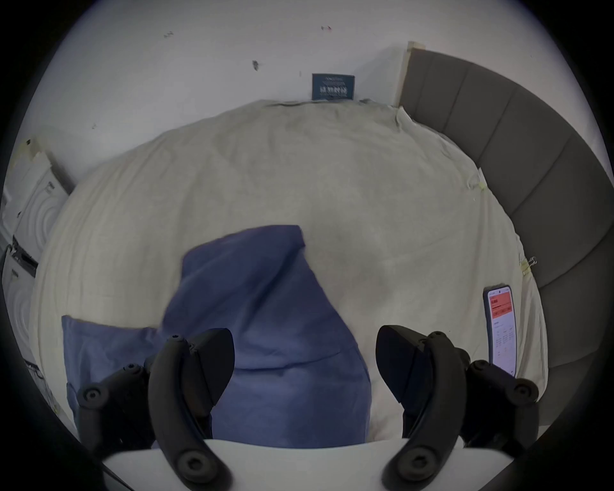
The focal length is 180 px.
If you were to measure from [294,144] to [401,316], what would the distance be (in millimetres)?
355

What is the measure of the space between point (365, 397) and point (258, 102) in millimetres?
885

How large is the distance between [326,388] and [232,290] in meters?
0.136

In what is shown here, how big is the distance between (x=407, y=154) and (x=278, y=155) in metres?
0.266

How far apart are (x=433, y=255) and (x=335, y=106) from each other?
1.922ft

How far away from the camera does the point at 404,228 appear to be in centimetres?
22.4

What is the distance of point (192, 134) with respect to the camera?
17.75 inches

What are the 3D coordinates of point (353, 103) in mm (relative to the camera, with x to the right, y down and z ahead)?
(176, -551, 548)

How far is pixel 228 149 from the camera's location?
35.2 centimetres

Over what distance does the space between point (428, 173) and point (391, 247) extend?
203 mm

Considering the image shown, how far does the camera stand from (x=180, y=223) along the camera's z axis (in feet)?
0.807

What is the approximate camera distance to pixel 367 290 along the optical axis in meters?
0.187

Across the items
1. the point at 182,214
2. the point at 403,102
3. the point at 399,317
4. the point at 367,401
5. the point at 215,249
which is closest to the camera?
the point at 367,401

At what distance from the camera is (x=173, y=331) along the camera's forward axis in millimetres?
149

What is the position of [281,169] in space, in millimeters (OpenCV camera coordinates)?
(-44, -132, 295)

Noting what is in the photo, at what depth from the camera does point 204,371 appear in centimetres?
6.3

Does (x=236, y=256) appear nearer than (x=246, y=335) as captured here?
No

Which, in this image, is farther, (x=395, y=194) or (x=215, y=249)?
(x=395, y=194)

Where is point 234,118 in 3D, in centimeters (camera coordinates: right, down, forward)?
(-24.5, -43.1, 48.3)

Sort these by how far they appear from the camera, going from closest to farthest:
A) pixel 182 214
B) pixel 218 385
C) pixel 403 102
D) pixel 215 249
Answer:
pixel 218 385
pixel 215 249
pixel 182 214
pixel 403 102

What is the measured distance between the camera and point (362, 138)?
1.151 ft

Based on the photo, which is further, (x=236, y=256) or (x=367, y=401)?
(x=236, y=256)

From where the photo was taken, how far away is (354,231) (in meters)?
0.225
